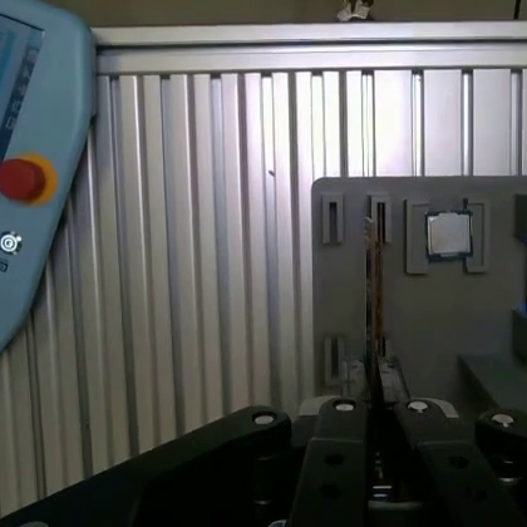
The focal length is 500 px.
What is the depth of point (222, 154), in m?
0.39
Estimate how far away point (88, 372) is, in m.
0.40
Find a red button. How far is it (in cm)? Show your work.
Location: (19, 178)
Edge pixels: (18, 200), (23, 159)
Span in the image = √((23 − 18)² + (200 − 159)²) = 41 px
Real span ≈ 2.8 cm
Depth = focal length × real span / span in the image = 500 × 2.8 / 41 = 34.1 cm
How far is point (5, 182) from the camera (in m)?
0.34
